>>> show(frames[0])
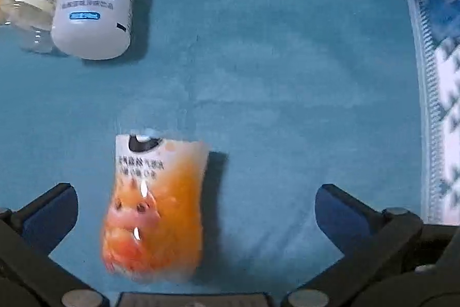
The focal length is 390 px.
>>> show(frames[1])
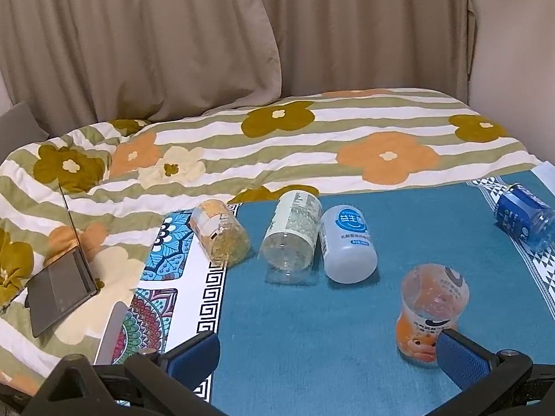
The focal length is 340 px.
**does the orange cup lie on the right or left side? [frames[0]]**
left

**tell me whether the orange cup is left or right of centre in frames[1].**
right

